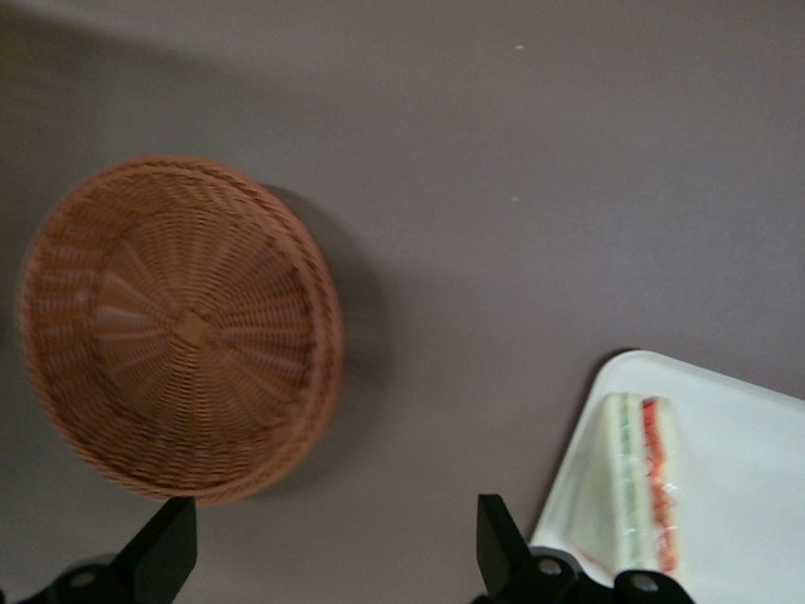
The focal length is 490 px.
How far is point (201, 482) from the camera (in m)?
0.424
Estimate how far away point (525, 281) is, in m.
0.411
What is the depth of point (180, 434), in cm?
46.1
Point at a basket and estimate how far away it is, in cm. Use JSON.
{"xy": [183, 327], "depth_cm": 44.6}
